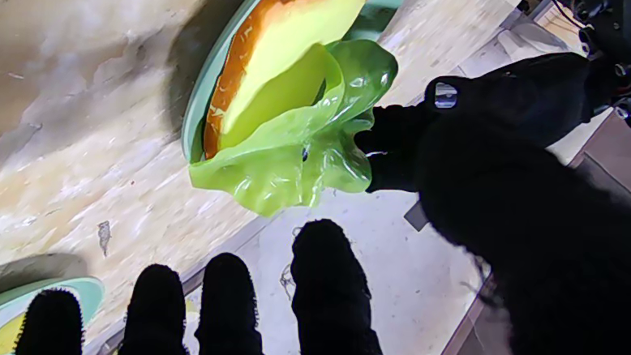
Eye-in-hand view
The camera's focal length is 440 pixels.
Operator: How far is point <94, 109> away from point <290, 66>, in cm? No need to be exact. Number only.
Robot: 11
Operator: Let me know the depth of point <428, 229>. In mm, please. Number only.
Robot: 757
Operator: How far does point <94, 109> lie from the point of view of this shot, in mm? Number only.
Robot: 176
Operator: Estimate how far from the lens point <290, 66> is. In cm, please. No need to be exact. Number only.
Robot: 25
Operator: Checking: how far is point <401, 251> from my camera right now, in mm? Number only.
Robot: 721
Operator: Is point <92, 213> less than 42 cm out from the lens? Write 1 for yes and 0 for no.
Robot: 1
